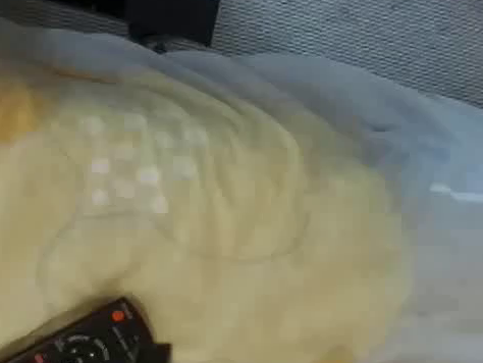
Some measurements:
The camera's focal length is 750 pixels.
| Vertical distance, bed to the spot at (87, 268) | 0.00 m |
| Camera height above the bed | 0.53 m |
